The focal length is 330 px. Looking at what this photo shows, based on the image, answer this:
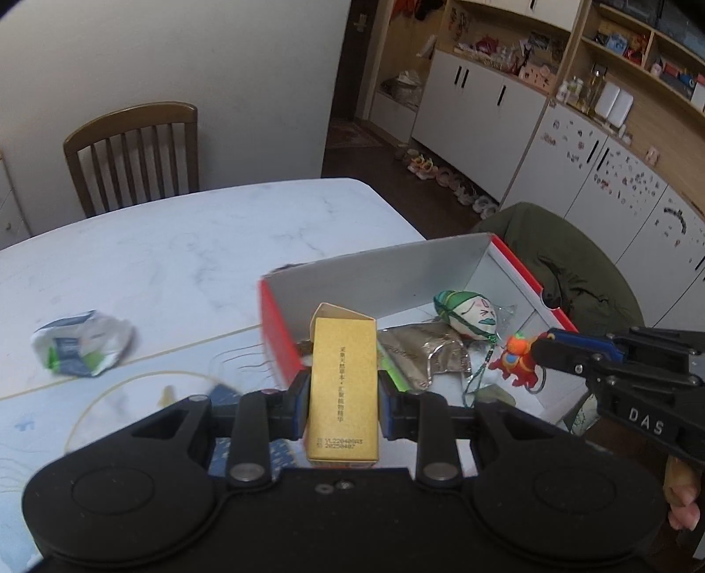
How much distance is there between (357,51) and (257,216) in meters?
2.801

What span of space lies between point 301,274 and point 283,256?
0.554ft

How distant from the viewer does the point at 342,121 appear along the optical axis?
2.800 metres

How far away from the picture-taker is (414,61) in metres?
2.150

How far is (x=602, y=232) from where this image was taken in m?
1.331

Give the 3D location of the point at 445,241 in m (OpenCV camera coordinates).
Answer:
(0.105, -0.064, 0.333)

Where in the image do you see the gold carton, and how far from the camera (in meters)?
[344, 388], 0.139 meters

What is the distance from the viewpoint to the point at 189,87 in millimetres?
829

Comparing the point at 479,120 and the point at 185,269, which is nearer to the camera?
the point at 185,269

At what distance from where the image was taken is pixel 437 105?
2.036 m

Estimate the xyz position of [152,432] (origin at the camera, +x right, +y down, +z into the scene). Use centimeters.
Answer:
(-5.2, 3.5, 7.3)

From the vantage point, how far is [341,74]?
7.999 feet

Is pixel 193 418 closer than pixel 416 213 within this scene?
Yes

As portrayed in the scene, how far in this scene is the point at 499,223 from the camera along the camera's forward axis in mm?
720

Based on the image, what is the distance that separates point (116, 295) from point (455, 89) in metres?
2.345

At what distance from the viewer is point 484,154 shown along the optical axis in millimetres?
1873

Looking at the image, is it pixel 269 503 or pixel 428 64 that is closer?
pixel 269 503

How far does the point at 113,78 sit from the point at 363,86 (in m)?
2.500
